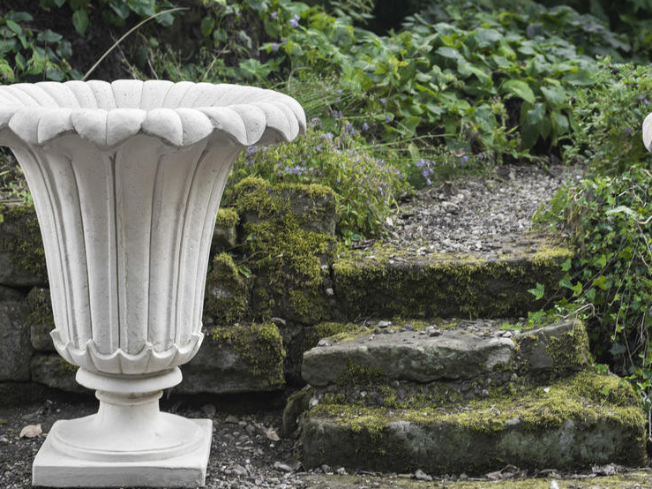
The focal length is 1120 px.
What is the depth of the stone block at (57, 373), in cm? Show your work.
Opposite edges: (31, 371), (91, 391)
Physical span ~ 21.9 cm
Span in pixels = sqrt((91 - 31)**2 + (391 - 371)**2) = 63 px
Distance from the camera = focal length * physical span / span in pixels = 1120 * 21.9 / 63 = 389.3 cm
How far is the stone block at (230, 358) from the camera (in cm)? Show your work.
Opposite edges: (182, 367), (284, 362)
Physical span ~ 34.7 cm
Span in pixels = sqrt((284 - 182)**2 + (367 - 362)**2) = 102 px
Distance from the camera = focal length * physical span / span in pixels = 1120 * 34.7 / 102 = 381.0 cm
